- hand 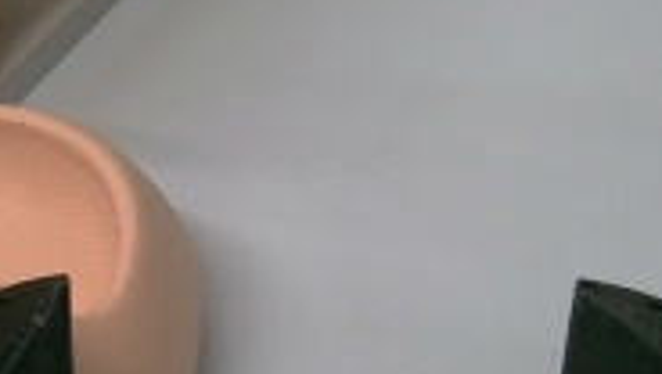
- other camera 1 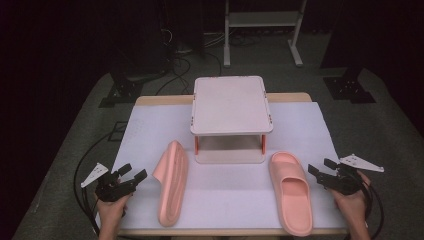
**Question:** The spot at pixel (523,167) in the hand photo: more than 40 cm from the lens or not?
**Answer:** Nope

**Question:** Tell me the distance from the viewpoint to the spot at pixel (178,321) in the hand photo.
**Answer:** It's 15 cm away.

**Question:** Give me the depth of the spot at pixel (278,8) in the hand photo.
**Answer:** Roughly 29 cm.

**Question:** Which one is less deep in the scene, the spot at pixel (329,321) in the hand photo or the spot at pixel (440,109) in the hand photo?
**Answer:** The spot at pixel (329,321) in the hand photo is nearer.

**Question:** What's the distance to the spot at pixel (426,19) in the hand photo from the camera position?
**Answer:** I'd say 27 cm.

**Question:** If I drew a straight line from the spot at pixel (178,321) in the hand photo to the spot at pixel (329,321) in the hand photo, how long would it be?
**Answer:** Estimated: 4 cm.

